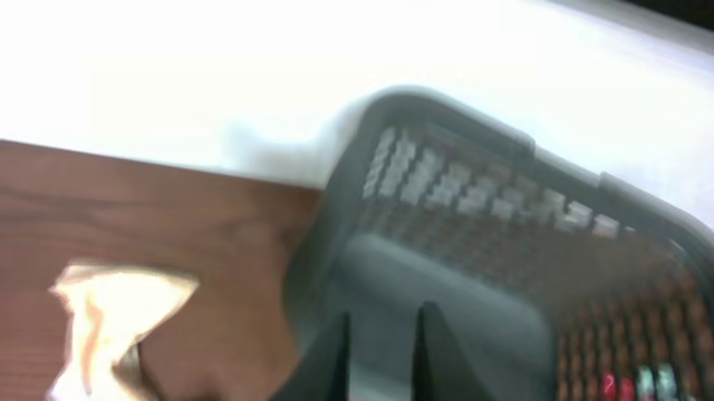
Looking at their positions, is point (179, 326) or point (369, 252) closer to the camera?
point (179, 326)

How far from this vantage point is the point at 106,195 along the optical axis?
511 millimetres

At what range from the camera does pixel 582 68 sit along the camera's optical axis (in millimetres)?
443

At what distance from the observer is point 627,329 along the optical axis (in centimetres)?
44.0

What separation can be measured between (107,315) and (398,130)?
0.38m

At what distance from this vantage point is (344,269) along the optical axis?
51.2 centimetres

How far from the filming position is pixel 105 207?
501 millimetres

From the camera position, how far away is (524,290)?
56.1 cm

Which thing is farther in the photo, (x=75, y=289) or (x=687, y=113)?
(x=687, y=113)

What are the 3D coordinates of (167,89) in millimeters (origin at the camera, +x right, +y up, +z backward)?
(-238, 138, -447)

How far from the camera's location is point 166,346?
0.43 metres

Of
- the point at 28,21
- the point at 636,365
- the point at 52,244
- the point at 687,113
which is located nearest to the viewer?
the point at 28,21

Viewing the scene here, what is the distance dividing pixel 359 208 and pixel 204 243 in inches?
8.91

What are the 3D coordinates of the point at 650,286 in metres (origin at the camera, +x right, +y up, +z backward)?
(0.348, -0.103, -0.428)

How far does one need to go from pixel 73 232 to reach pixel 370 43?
45.2 cm

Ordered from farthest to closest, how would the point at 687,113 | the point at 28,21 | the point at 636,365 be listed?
the point at 687,113, the point at 636,365, the point at 28,21

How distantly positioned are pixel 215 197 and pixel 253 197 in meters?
0.06

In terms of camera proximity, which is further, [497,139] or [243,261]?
[243,261]

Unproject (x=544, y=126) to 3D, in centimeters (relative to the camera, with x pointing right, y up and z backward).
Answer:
(27.2, 10.9, -52.9)

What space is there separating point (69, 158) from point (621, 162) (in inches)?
33.96

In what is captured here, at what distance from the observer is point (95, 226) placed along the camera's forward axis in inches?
19.02

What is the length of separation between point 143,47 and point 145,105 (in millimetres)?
91

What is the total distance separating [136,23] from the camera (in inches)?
14.82
